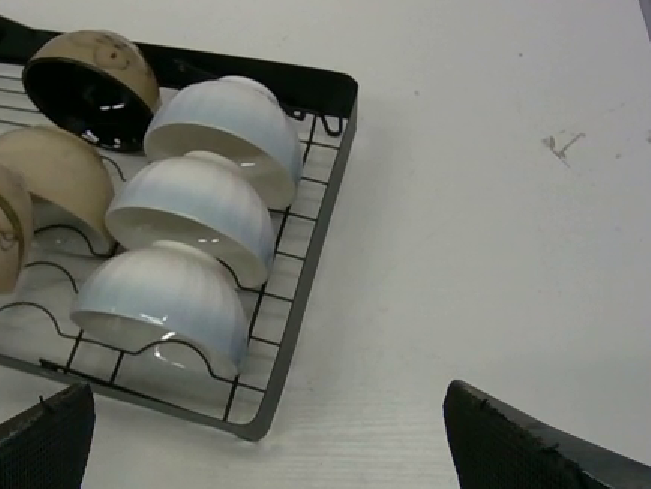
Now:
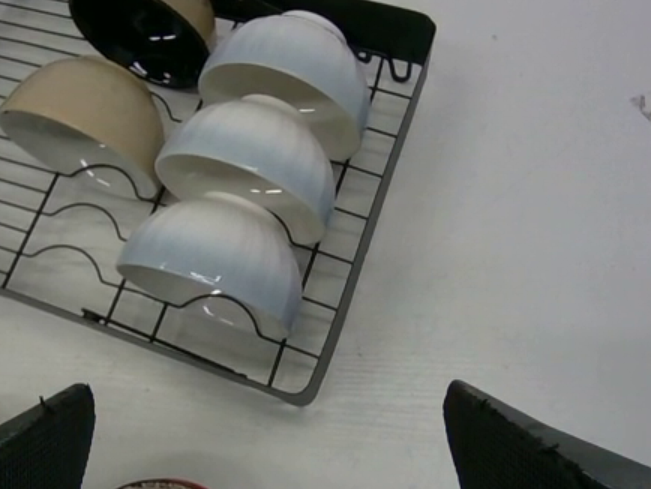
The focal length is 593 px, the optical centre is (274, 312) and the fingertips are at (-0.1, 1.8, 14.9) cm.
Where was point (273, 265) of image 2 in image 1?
[216, 303]
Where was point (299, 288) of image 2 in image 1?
[246, 327]
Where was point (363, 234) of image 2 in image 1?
[302, 274]
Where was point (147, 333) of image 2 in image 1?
[105, 380]
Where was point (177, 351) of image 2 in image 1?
[134, 395]
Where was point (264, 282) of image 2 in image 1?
[208, 319]
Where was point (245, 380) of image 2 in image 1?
[200, 417]
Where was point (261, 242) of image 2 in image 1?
[204, 281]
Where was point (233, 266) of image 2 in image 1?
[178, 304]
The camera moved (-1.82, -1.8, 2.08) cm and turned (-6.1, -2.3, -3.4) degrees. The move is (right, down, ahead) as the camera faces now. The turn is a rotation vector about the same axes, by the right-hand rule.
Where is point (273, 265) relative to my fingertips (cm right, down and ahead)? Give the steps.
Match in image 1: (216, 303)
Lens distortion: small
Corrected for the turn = (216, 303) rotated by (6.1, 2.3, 3.4) degrees = (242, 237)
Disparity in x = 242 − 273 = -31 px
Pixels from centre = 242 − 274 = -32 px
Depth = (focal length × move right − pixels from centre × move ahead) / disparity = (593 × (-1.82) − (-32) × 2.08) / (-31) = (-1079.26 − (-66.56)) / (-31) = -1012.7 / (-31) = 32.7 cm
Right of the camera = (x − centre x) × depth / focal length = (273 − 274) × 32.7 / 593 = -0.1 cm
Down from the camera = (y − centre y) × depth / focal length = (265 − 312) × 32.7 / 593 = -2.6 cm
Offset = (right, down, depth) − fingertips = (-0.1, -2.6, 32.7) − (-0.1, 1.8, 14.9) = (0.0, -4.4, 17.8) cm
Would closing now pinch that exact spot? no
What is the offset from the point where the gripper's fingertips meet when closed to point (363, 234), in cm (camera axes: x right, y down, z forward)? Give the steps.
Match in image 1: (302, 274)
Lens distortion: small
Corrected for the turn = (302, 274) rotated by (6.1, 2.3, 3.4) degrees = (331, 212)
Disparity in x = 331 − 363 = -32 px
Pixels from centre = 331 − 274 = 57 px
Depth = (focal length × move right − pixels from centre × move ahead) / disparity = (593 × (-1.82) − 57 × 2.08) / (-32) = (-1079.26 − 118.56) / (-32) = -1197.82 / (-32) = 37.4 cm
Right of the camera = (x − centre x) × depth / focal length = (363 − 274) × 37.4 / 593 = 5.6 cm
Down from the camera = (y − centre y) × depth / focal length = (234 − 312) × 37.4 / 593 = -4.9 cm
Offset = (right, down, depth) − fingertips = (5.6, -4.9, 37.4) − (-0.1, 1.8, 14.9) = (5.7, -6.7, 22.5) cm
Would closing now pinch that exact spot? no
